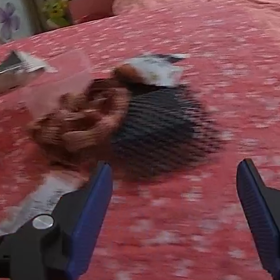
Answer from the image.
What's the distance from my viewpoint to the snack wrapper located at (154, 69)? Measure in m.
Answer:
0.288 metres.
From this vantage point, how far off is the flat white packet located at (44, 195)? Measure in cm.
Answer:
18.3 centimetres.
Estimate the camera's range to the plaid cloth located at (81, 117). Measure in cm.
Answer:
20.6 centimetres.
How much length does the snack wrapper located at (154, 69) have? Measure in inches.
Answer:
2.8 inches.
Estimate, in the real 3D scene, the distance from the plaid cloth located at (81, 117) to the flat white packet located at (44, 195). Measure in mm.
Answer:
66 millimetres.
